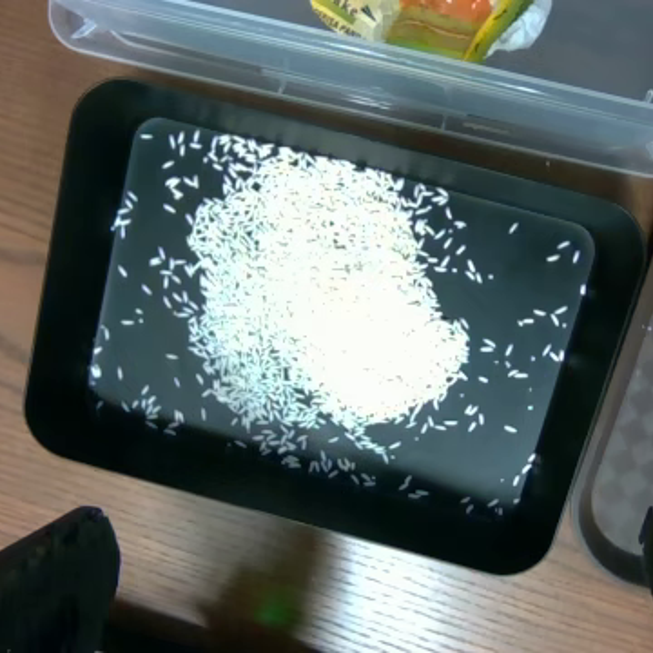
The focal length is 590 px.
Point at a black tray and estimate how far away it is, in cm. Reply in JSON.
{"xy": [492, 541], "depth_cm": 31.3}
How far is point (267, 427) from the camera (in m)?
0.324
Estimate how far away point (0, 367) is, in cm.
33.2
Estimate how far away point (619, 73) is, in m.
0.288
